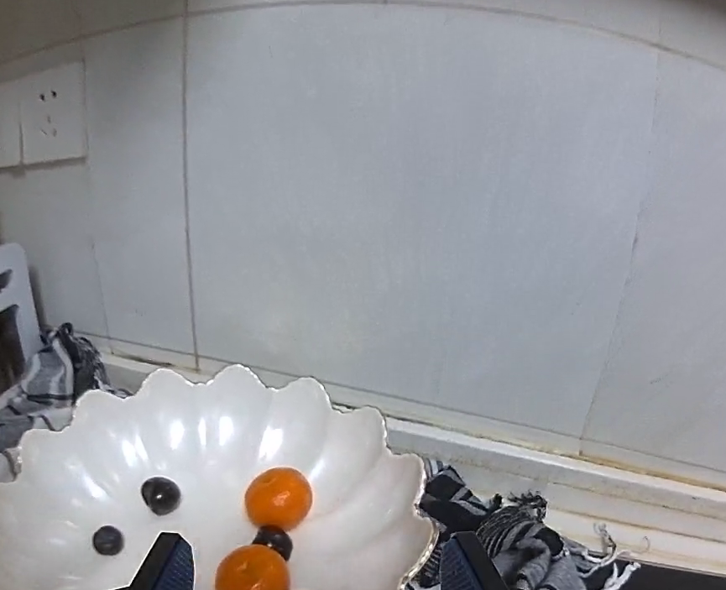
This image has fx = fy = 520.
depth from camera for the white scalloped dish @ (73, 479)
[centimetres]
31.3
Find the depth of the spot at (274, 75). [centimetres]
35.0
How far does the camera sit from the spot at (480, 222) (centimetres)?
34.8
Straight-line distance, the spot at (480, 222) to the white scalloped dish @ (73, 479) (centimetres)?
34.1
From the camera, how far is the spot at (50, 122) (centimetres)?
40.1
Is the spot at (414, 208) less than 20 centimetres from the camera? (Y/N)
N
